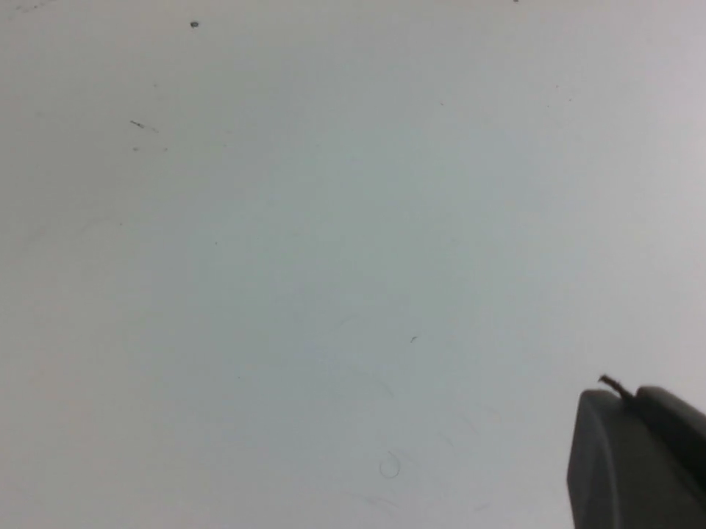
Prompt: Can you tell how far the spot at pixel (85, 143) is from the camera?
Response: about 13.4 inches

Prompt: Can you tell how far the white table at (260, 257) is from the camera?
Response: about 13.5 inches

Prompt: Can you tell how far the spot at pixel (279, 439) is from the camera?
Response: about 13.0 inches

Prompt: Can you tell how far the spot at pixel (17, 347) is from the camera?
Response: about 12.7 inches

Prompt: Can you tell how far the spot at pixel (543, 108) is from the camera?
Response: about 14.8 inches

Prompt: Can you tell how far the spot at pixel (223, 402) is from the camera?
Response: about 13.0 inches

